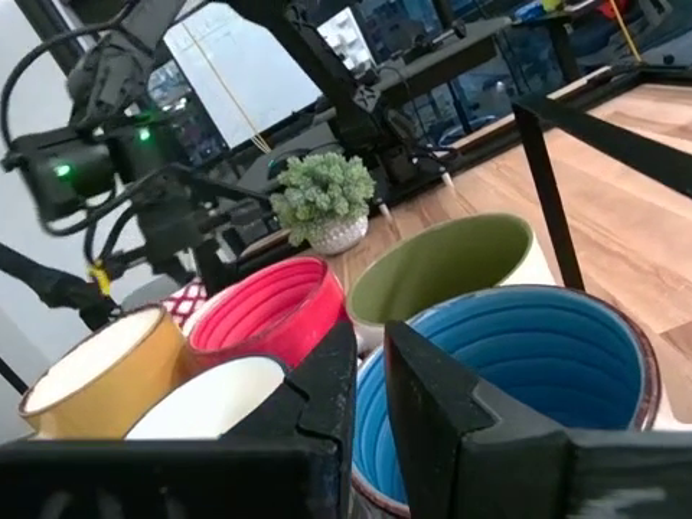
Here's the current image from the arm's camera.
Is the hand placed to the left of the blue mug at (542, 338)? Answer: yes
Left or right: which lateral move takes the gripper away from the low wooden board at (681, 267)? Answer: left
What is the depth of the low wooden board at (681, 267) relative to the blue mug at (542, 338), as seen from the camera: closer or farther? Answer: farther
